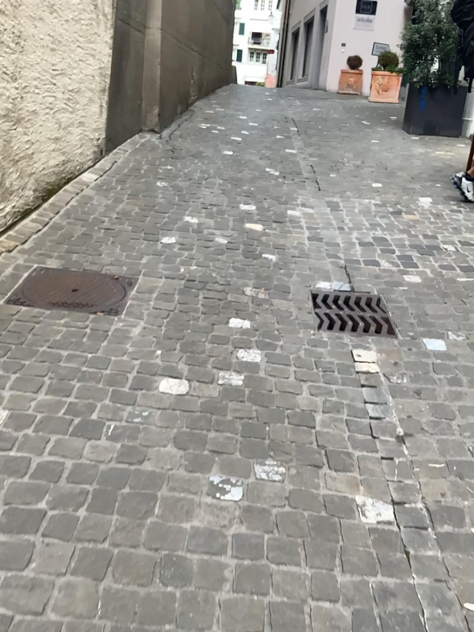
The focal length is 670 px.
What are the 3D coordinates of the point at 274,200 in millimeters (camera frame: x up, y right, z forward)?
(852, 277, 4941)

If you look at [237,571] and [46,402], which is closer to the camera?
[237,571]

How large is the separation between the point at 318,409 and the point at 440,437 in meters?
0.43

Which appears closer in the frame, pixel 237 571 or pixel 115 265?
pixel 237 571

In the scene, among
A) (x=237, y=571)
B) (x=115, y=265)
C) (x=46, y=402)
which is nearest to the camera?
(x=237, y=571)

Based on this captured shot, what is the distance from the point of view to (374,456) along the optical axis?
2.18 meters

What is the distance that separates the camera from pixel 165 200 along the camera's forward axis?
15.4 feet

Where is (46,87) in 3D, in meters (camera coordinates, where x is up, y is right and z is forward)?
(1.36, -1.13, 4.03)

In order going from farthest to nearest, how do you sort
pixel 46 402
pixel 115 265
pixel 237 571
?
pixel 115 265 > pixel 46 402 > pixel 237 571

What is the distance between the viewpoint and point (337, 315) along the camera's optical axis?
3193 millimetres

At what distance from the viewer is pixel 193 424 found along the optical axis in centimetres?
222

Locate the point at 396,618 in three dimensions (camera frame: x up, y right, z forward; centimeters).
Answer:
(-72, 38, 158)

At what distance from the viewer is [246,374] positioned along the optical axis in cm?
256

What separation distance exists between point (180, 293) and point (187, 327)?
38 centimetres

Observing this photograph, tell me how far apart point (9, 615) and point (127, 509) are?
0.43m

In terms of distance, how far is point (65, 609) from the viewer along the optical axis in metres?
1.49

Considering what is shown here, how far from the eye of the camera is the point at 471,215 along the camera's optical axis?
4.94m

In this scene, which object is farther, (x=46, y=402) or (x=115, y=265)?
(x=115, y=265)

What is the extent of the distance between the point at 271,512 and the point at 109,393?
77 centimetres

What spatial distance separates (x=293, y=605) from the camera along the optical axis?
1574 mm

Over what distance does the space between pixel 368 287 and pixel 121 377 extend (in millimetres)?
1627

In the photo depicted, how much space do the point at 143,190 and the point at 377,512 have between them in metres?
3.49

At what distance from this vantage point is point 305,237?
13.8ft
